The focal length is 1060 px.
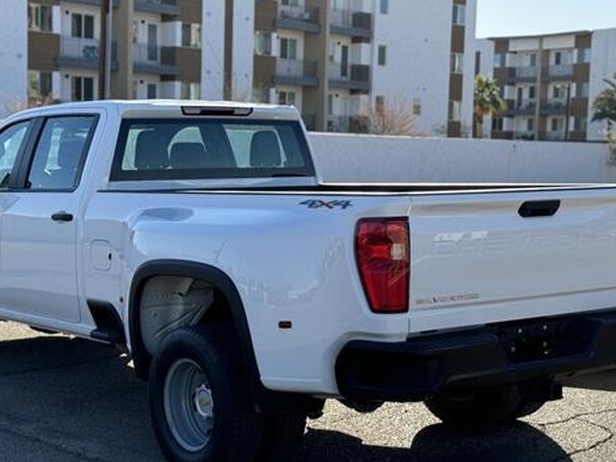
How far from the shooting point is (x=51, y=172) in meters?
7.20

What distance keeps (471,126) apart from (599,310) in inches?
2529

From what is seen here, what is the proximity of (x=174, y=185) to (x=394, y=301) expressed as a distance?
2728mm

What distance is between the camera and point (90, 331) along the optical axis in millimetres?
6652

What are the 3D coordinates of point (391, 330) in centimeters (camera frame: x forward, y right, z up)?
(471, 37, -44)

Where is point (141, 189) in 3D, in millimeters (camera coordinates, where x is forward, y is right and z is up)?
(6838, -1082, 273)

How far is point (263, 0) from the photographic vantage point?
55.6m

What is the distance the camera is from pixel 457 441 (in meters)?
6.52

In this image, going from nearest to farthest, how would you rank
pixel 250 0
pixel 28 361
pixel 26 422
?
pixel 26 422 → pixel 28 361 → pixel 250 0

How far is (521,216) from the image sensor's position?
518 cm

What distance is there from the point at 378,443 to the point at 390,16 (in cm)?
5776

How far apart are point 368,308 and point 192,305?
1.60m

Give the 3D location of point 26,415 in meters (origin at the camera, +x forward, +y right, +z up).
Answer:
(6.91, -1.86, -1.22)

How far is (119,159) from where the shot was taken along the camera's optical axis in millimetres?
6817

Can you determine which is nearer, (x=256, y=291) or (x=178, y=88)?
(x=256, y=291)

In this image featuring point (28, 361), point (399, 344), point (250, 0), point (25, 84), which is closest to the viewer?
point (399, 344)

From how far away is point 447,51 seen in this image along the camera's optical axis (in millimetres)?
65917

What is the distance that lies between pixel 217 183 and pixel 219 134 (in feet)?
1.28

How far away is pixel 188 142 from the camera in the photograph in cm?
723

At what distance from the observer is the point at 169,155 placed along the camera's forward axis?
7.10m

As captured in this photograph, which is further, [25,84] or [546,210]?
[25,84]

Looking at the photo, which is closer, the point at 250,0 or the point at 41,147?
the point at 41,147

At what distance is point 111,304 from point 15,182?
1.67m
